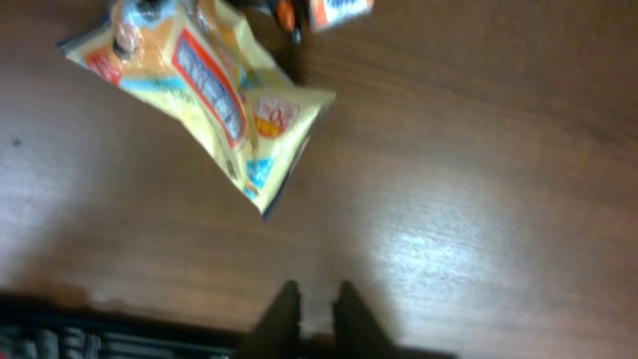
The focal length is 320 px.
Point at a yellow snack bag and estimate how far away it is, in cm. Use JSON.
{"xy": [173, 49], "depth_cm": 23.5}
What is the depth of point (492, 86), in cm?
30.3
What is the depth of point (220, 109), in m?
0.246
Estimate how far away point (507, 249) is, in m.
0.365
